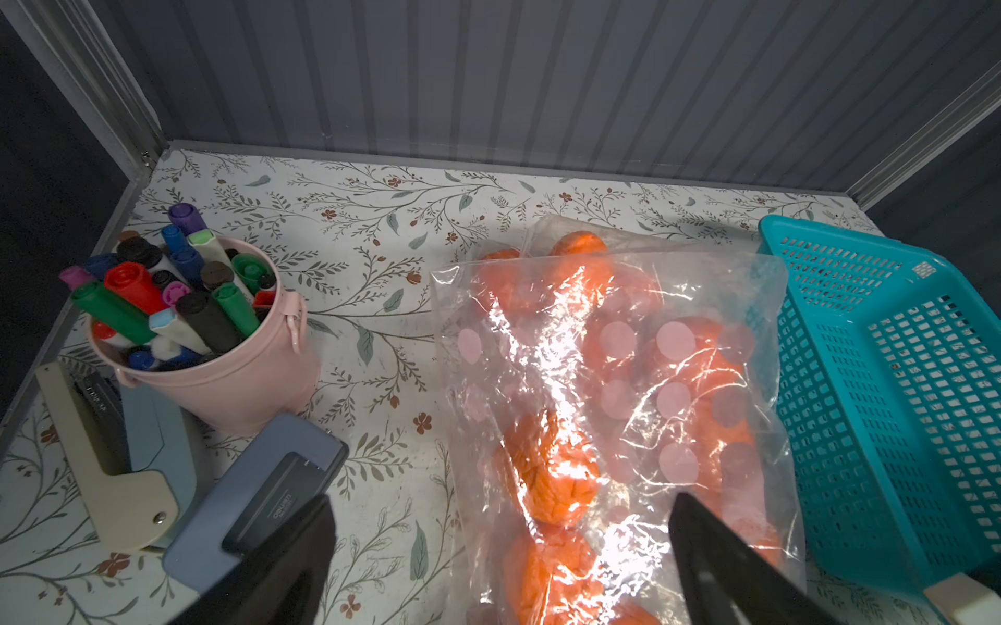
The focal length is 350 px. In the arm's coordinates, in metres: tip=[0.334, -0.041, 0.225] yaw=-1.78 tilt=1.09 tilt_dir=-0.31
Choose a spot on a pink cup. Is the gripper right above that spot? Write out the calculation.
Pink cup: at (258, 380)
Going straight down, the gripper lands at: (448, 552)
Gap right in the picture ≈ -0.136 m
Gap up in the picture ≈ 0.084 m
Picture right, in the arm's axes = (cos(yaw), sin(yaw)) = (cos(-1.78), sin(-1.78)) = (-0.208, -0.978)
Picture up, in the arm's axes = (-sin(yaw), cos(yaw)) = (0.978, -0.208)
Move = gap right × picture right + gap up × picture up = -0.136 × (-0.208, -0.978) + 0.084 × (0.978, -0.208) = (0.110, 0.116) m
Target = tip + move = (0.334, -0.041) + (0.110, 0.116) = (0.444, 0.075) m
Length of the move = √(0.110² + 0.116²) = 0.160 m
Lined up (within 0.02 m)? 0.160 ≥ 0.02, so no
